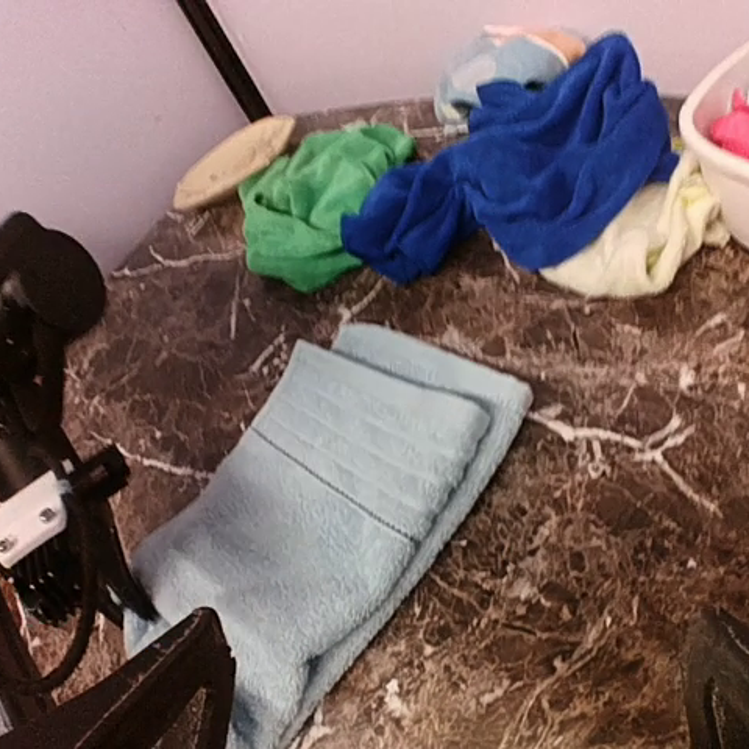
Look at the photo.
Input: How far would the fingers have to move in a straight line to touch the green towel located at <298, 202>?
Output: 428 mm.
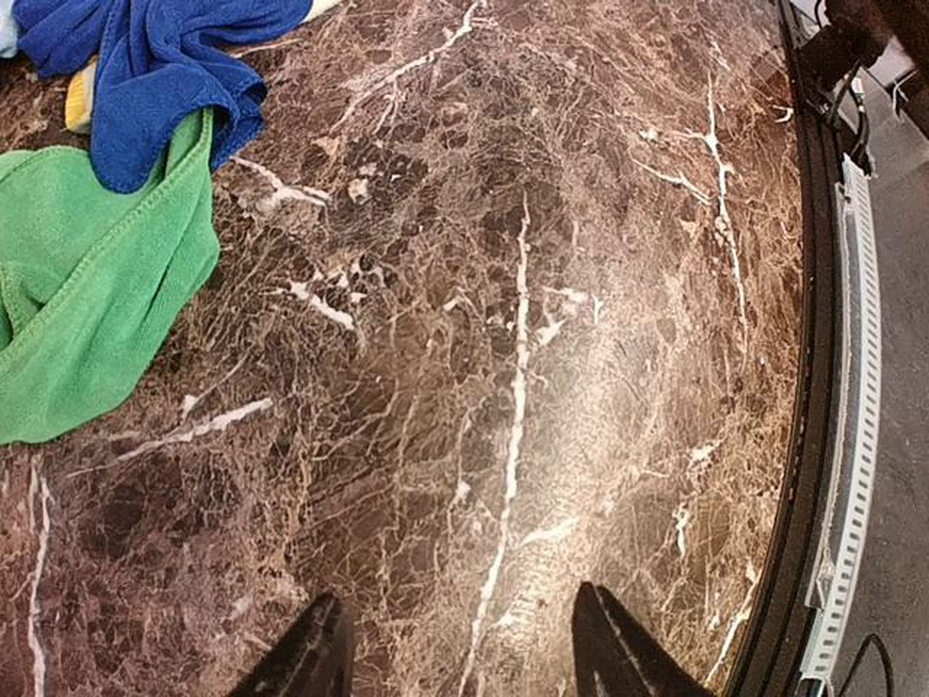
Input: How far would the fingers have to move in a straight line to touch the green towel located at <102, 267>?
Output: 208 mm.
